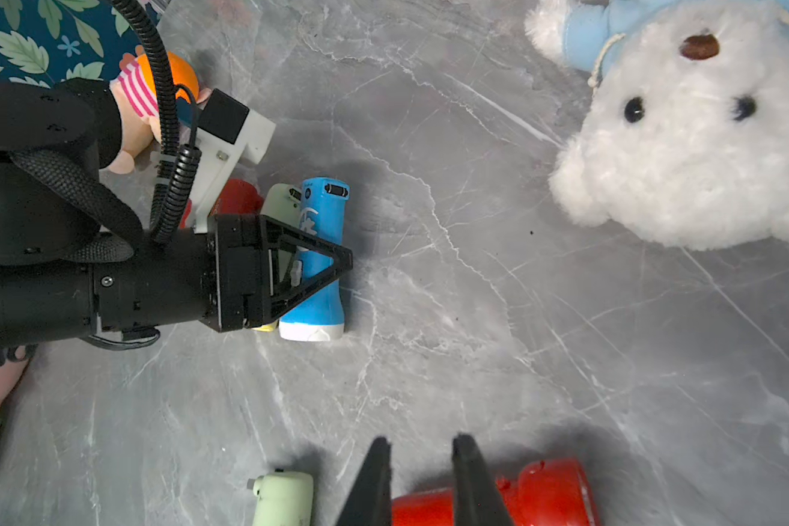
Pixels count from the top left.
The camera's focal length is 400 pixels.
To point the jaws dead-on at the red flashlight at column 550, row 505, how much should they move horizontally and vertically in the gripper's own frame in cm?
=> 6.8 centimetres right and 11.6 centimetres down to line up with the red flashlight at column 550, row 505.
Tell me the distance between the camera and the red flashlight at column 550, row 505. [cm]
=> The camera is 20.0 centimetres from the red flashlight at column 550, row 505.
